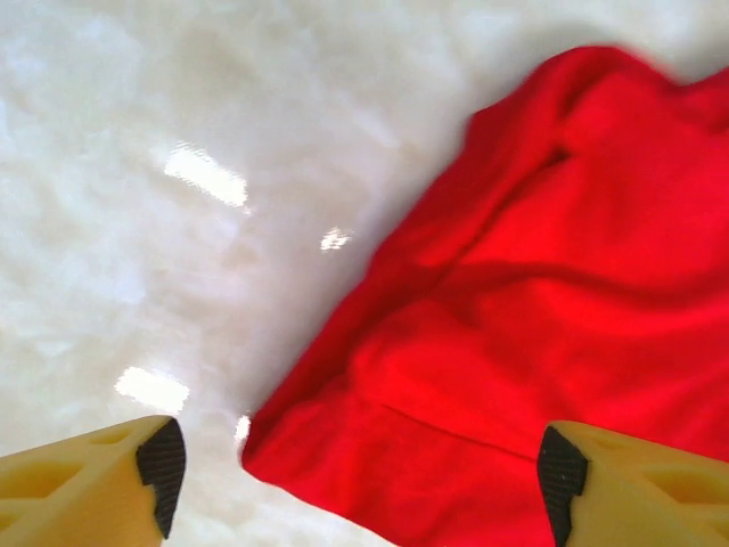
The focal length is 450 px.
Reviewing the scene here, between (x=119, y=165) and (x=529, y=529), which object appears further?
(x=529, y=529)

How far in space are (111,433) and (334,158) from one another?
125mm

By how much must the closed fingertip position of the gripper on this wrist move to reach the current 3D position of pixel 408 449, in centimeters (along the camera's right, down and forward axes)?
(2.1, 3.9, 9.7)

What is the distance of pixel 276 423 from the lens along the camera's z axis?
0.571 ft

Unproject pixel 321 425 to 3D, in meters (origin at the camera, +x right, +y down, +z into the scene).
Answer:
(-0.013, 0.056, 0.169)

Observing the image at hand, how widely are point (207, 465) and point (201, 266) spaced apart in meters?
0.086

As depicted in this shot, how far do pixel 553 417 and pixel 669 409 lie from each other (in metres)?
0.062

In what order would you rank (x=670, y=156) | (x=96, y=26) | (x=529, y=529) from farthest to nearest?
1. (x=529, y=529)
2. (x=670, y=156)
3. (x=96, y=26)

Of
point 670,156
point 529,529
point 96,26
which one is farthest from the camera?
point 529,529

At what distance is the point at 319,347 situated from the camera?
17.4 centimetres

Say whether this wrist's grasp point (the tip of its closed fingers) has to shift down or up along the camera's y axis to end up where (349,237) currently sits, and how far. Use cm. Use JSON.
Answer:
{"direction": "up", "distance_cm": 5.0}

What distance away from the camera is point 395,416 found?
7.12 inches

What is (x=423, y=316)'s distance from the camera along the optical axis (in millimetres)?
170

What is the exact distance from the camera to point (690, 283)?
7.63 inches

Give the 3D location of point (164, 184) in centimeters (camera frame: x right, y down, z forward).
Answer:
(-7.2, -3.5, 16.8)

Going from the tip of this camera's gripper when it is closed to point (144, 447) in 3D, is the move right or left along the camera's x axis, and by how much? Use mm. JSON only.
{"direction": "left", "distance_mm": 39}

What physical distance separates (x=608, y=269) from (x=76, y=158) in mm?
213

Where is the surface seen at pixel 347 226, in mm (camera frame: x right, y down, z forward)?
(-4, -21, 181)

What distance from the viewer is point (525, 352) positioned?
188 millimetres

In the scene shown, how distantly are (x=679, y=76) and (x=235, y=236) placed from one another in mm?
200

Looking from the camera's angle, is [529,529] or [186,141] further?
[529,529]

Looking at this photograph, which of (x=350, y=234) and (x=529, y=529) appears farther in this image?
(x=529, y=529)

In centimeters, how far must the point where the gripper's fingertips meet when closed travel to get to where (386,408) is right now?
8.6

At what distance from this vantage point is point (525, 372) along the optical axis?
0.615 ft

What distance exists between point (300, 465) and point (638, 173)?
0.582 feet

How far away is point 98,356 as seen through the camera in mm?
175

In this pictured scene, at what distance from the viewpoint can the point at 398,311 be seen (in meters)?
0.170
